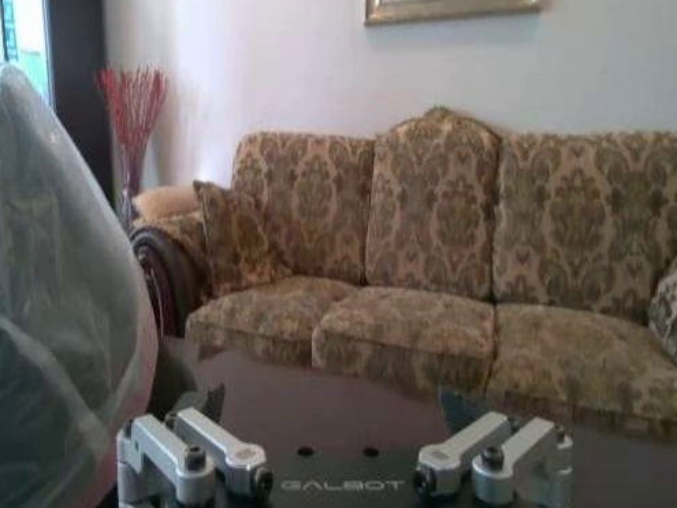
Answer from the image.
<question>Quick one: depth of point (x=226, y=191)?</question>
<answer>1925 millimetres or so.</answer>
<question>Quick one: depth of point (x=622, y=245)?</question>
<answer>1712 millimetres or so.</answer>
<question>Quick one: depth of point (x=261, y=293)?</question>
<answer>1784 millimetres or so.</answer>
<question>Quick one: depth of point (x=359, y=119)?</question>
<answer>2364 millimetres or so.</answer>
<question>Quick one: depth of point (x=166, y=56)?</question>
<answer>2712 millimetres or so.</answer>
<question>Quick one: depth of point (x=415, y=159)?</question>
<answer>1997 millimetres or so.</answer>
